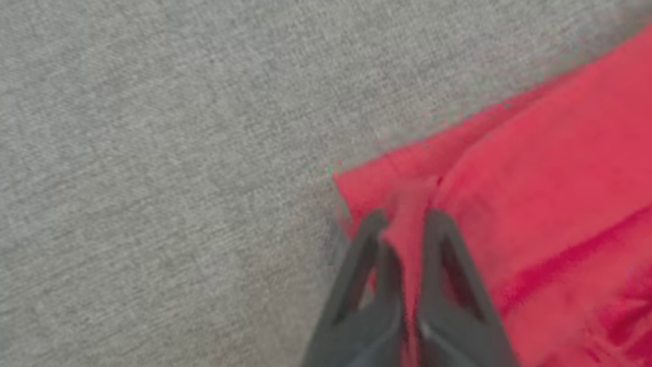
Query: Checking: how far is the spot at <390, 100> from my camera right now? [m] Digits only.
Result: 0.148
Query: distance from camera to the spot at <189, 319>? [m] Digits only.
Result: 0.145
Query: Can you tell how far the spot at <4, 217> is from the camera? [m] Digits only.
Result: 0.148
Query: The spot at <329, 48> — depth? [m] Digits only.
Result: 0.150
Query: how far apart the spot at <180, 48> and the spot at <162, 84>
[m] Digits only.
Result: 0.009
Query: camera to the spot at <180, 48> distance pls
[m] Digits only.
Result: 0.151
Query: dist the spot at <647, 219> to the spot at <390, 100>? [m] Digits only.
Result: 0.066
Query: What's the camera depth reading for the spot at <162, 84>? [m] Digits only.
Result: 0.150
